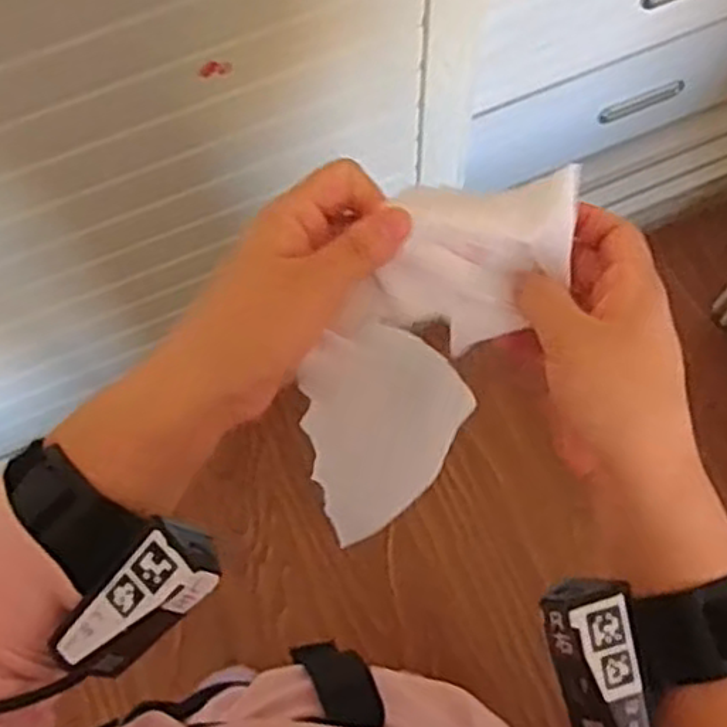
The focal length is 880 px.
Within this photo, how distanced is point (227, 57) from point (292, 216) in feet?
1.45

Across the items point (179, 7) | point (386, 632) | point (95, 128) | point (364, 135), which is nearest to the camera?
point (179, 7)

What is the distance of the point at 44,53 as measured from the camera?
66.3 centimetres

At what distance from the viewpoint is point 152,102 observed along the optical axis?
2.525 ft

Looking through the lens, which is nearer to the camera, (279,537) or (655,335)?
(655,335)

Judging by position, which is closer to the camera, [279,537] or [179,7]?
[179,7]

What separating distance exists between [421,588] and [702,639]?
1.03m

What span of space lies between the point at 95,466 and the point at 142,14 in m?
0.44

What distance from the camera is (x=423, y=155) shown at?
100.8 cm

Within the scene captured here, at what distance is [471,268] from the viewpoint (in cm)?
40.1

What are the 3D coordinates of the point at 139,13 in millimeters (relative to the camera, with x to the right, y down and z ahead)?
(-172, -268, 668)

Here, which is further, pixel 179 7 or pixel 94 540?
pixel 179 7

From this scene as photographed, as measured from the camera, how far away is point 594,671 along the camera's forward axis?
34.3 cm

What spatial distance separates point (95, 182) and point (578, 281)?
569 millimetres

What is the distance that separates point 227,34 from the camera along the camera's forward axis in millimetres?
725

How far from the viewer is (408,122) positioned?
94.1 cm

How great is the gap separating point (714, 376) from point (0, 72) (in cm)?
120.1

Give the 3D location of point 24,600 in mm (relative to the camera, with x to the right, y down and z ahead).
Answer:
(-135, 94, 354)

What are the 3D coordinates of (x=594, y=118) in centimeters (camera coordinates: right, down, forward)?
(34.4, -36.5, 129.9)

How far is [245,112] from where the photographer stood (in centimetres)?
83.2

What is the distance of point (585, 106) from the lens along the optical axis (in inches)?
48.96

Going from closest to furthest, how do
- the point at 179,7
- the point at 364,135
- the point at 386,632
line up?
the point at 179,7 < the point at 364,135 < the point at 386,632

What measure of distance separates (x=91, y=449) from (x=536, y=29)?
0.85m
